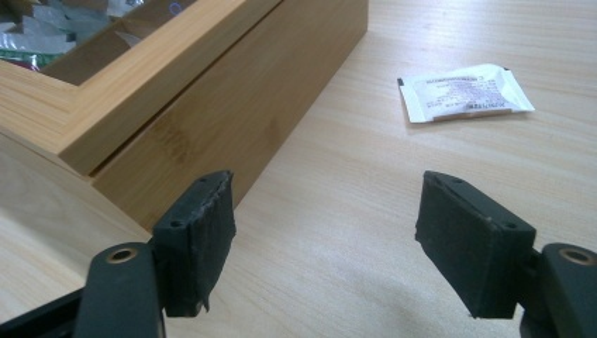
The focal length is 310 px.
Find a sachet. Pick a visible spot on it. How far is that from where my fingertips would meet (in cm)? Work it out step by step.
Where the fingertips would meet: at (322, 187), depth ≈ 11.2 cm
Sachet: at (465, 90), depth ≈ 18.9 cm
Ahead = object depth − fingertip depth = 18.9 − 11.2 = 7.7 cm
Right of the fingertips ≈ 9.5 cm
Down from the fingertips ≈ -5.5 cm
Total distance = √(ahead² + right² + down²) = √(7.7² + 9.5² + (-5.5)²) = 13.4 cm
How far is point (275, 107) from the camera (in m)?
0.172
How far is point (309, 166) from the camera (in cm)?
18.0
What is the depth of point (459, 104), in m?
0.182
